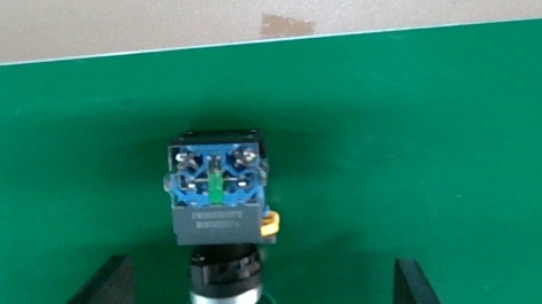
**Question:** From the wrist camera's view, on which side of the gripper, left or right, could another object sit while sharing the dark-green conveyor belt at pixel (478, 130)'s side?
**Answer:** right

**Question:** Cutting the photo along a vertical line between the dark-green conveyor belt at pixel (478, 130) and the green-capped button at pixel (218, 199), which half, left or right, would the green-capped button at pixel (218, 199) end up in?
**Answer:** left

